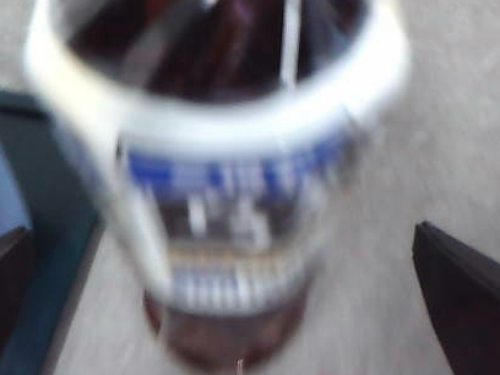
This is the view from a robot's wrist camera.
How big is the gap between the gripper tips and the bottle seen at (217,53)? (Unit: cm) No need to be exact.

6 cm.

